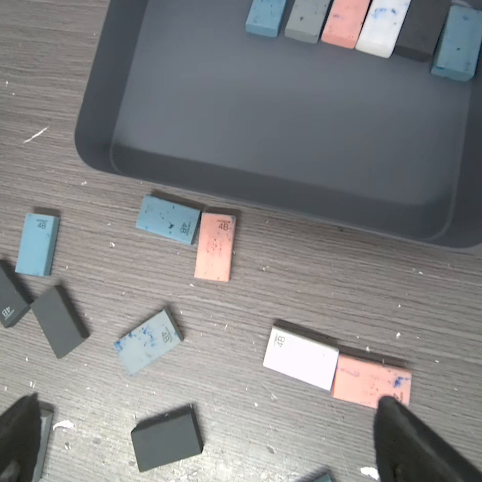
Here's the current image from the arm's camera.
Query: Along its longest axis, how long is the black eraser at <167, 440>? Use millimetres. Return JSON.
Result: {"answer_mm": 47}
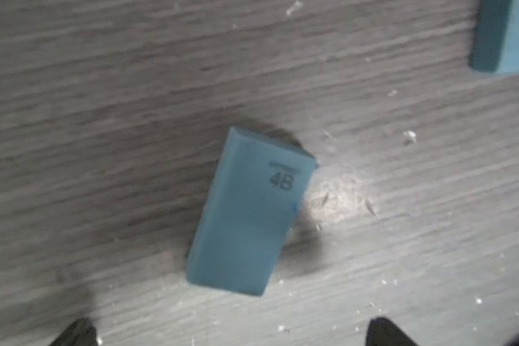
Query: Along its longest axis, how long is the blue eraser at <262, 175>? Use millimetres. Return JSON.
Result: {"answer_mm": 44}
